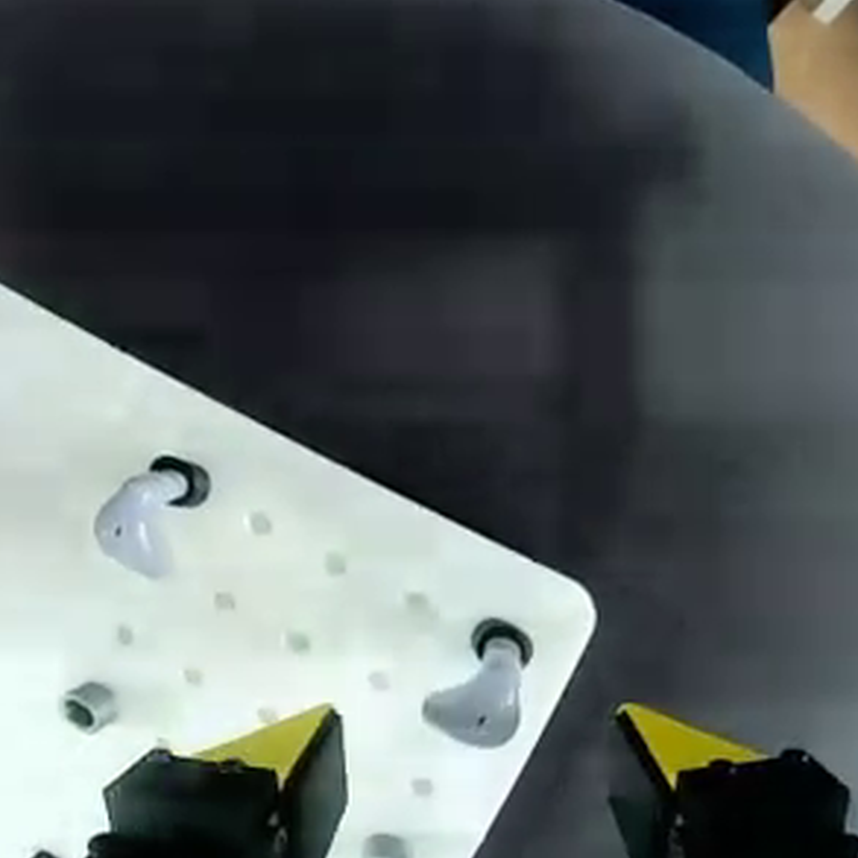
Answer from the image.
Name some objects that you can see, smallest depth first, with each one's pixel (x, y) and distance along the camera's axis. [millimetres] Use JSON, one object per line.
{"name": "gray plastic knob", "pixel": [130, 525], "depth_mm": 99}
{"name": "gray plastic knob", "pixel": [484, 710], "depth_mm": 109}
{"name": "gray cylindrical nut", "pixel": [89, 707], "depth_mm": 115}

